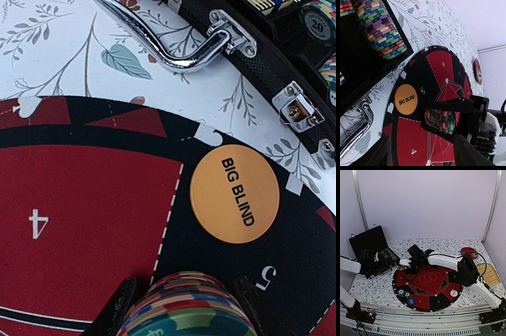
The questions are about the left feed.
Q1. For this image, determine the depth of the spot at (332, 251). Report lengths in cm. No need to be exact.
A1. About 12 centimeters

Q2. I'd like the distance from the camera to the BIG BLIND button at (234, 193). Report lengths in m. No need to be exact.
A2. About 0.11 meters

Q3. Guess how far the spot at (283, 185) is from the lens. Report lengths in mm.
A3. About 121 millimeters

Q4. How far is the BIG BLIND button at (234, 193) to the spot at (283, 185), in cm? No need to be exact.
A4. About 3 centimeters

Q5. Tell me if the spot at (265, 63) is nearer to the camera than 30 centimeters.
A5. Yes

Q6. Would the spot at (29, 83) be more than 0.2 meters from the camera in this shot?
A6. No

